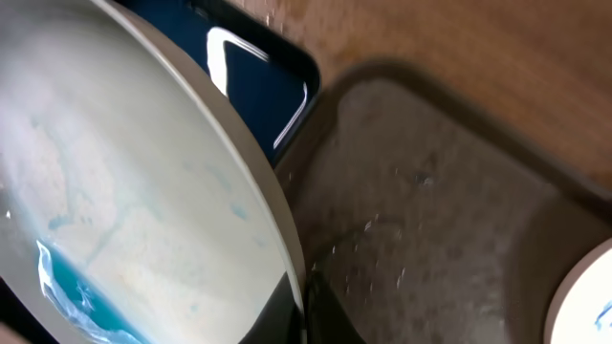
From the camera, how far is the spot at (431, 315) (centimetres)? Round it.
Around 24 centimetres.
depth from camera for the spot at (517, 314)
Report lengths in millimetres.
Its depth is about 234 millimetres.
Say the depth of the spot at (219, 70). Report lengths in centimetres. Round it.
I'd estimate 24 centimetres.
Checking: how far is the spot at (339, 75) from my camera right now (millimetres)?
Maybe 240 millimetres.
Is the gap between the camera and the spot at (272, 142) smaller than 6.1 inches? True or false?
False
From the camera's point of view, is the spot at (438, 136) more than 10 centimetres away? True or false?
True
